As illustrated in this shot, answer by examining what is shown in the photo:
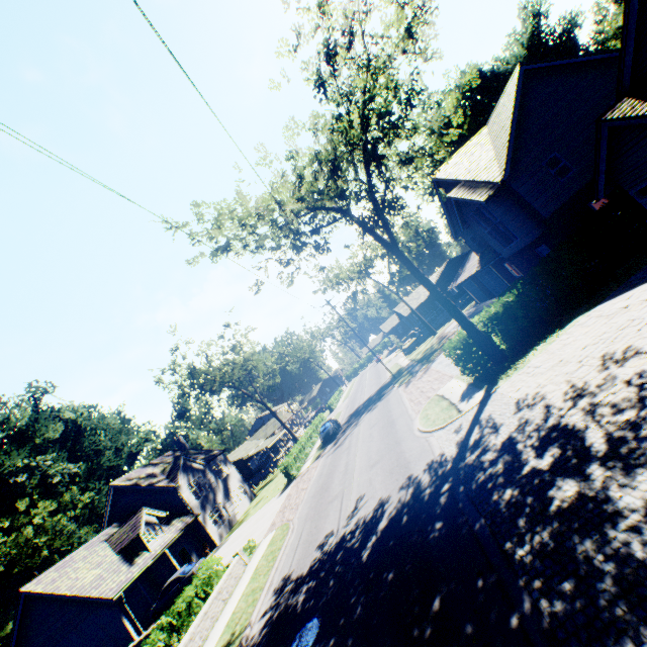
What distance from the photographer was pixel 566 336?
12.6 meters

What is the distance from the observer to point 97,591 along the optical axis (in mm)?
21281

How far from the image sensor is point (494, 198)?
1984 cm

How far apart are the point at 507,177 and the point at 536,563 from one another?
64.7 feet

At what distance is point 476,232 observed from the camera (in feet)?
86.0

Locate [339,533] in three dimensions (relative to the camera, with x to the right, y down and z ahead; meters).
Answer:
(0.62, 8.25, 12.72)

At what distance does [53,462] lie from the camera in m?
47.6

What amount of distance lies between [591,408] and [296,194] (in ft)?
50.3

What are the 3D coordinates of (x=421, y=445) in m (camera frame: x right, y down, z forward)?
(4.25, 5.31, 14.09)

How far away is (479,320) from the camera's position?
1583cm

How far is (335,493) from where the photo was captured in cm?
1738

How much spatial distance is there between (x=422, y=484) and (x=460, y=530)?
3349mm

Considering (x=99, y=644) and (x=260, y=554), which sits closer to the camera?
(x=260, y=554)

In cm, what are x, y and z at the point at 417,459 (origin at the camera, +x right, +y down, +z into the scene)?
(380, 552, 1313)

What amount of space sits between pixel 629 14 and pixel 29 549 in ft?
223

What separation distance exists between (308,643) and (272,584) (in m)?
5.85

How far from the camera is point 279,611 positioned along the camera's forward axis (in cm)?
1101

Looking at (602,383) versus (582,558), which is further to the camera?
(602,383)

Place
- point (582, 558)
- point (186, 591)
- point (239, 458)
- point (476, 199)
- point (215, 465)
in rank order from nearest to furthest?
point (582, 558) < point (186, 591) < point (476, 199) < point (215, 465) < point (239, 458)

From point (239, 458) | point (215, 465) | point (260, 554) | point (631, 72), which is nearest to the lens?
point (631, 72)

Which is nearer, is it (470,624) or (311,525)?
(470,624)

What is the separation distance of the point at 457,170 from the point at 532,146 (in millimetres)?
4790

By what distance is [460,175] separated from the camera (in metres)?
22.3
